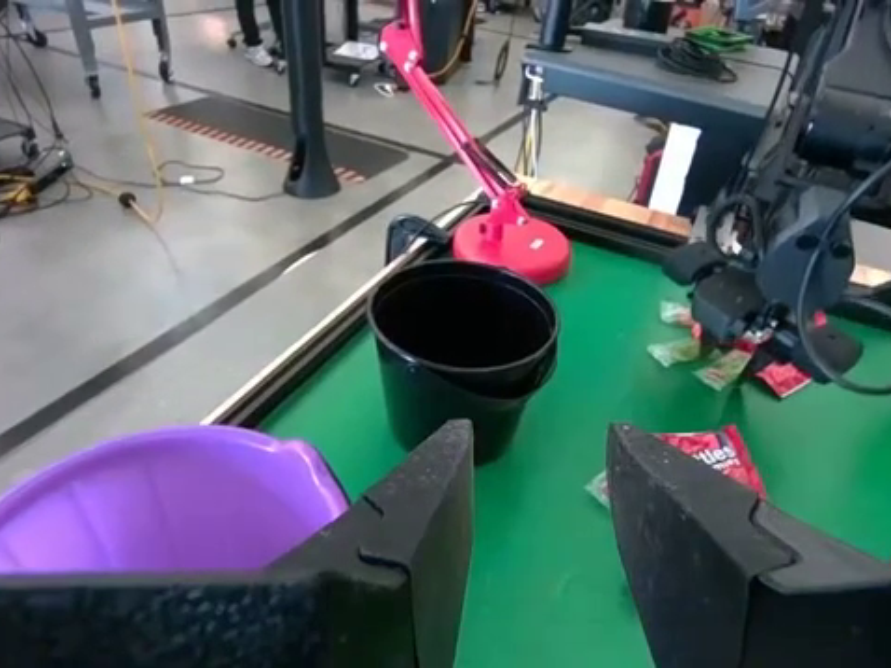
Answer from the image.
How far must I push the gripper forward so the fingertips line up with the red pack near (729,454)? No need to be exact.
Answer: 34 centimeters.
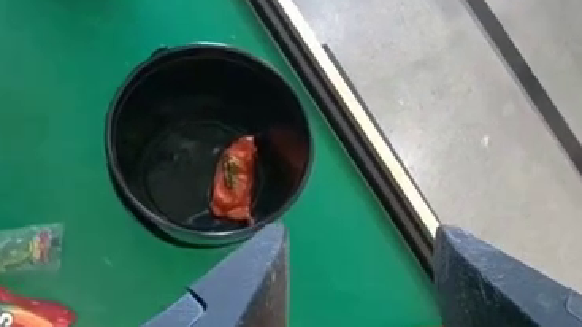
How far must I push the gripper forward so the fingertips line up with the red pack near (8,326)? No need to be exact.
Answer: 22 centimeters.
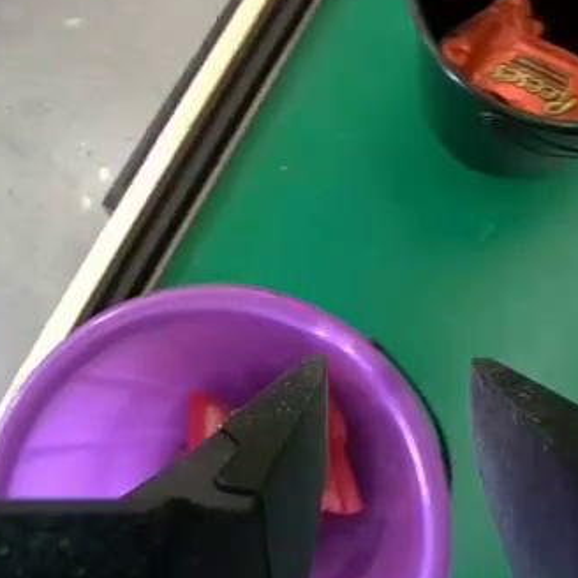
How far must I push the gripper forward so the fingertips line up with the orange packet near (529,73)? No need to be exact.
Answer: 23 centimeters.
